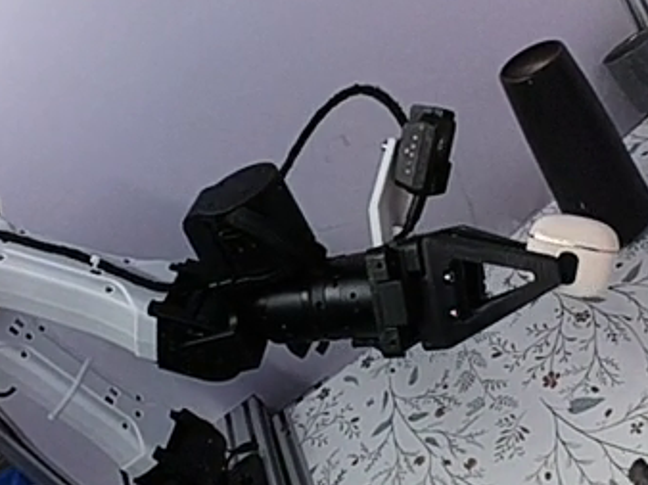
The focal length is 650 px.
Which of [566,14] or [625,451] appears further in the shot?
[566,14]

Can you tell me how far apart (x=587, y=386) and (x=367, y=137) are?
394 mm

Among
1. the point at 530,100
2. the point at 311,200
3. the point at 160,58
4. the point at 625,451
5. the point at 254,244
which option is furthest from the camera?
the point at 311,200

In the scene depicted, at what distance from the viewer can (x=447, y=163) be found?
40.1 centimetres

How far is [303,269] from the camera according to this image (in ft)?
1.370

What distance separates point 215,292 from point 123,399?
0.686 feet

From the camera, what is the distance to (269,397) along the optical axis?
83.9 centimetres

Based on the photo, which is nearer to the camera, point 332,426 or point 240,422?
point 332,426

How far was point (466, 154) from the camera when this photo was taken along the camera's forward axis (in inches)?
31.76

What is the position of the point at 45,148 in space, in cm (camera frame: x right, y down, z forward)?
(-31.5, -10.2, 68.9)

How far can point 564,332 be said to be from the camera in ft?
1.952

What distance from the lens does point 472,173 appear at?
0.817 metres

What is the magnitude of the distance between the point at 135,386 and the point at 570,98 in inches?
24.17

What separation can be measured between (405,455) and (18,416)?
50.7 centimetres

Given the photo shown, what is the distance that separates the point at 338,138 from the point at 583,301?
0.338 meters

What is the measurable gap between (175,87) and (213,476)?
414 mm

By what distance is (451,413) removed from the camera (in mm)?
610

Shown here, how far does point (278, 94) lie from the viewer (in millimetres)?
731

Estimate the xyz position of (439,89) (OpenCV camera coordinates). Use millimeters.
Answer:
(141, -186, 772)

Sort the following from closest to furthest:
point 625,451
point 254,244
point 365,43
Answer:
point 254,244
point 625,451
point 365,43

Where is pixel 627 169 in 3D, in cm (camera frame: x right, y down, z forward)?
(30.2, -6.9, 60.1)

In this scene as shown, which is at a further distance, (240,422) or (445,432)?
(240,422)

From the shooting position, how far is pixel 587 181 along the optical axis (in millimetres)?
596
